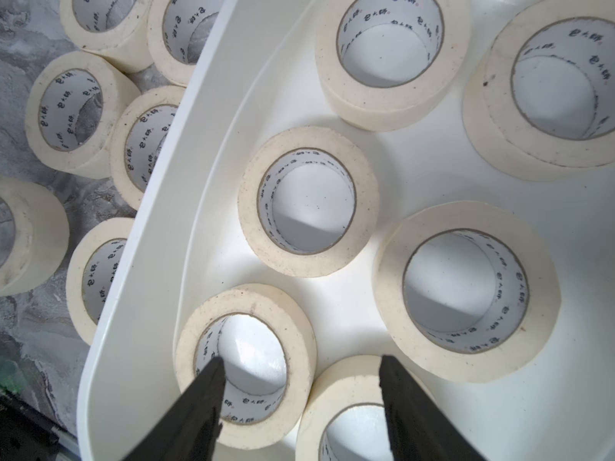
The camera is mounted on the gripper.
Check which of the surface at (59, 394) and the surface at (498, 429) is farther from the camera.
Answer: surface at (59, 394)
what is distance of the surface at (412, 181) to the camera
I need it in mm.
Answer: 229
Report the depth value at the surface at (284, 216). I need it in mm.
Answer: 247
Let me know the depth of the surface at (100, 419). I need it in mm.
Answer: 180
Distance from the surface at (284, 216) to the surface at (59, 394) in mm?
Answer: 316
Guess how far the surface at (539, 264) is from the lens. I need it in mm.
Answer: 177
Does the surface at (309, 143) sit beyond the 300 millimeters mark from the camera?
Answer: No.
